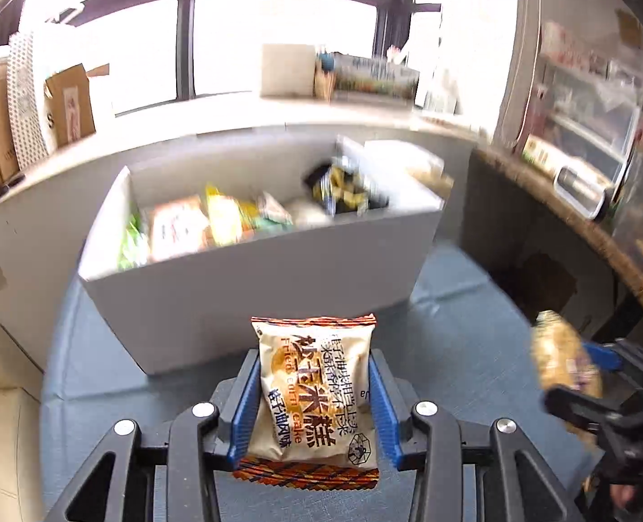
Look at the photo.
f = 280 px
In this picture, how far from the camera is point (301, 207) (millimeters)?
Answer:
353 mm.
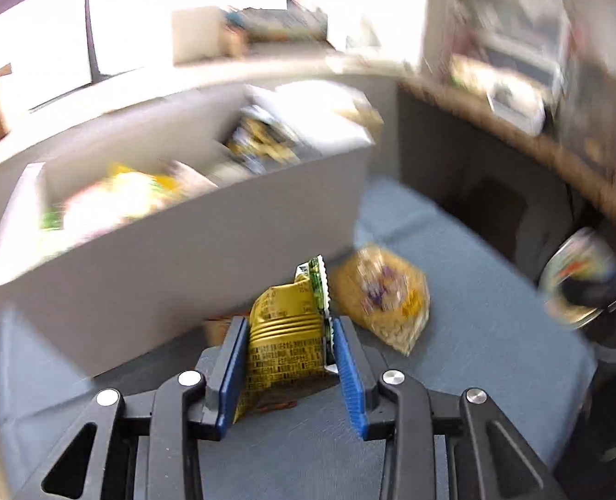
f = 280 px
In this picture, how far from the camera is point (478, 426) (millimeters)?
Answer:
51 mm.
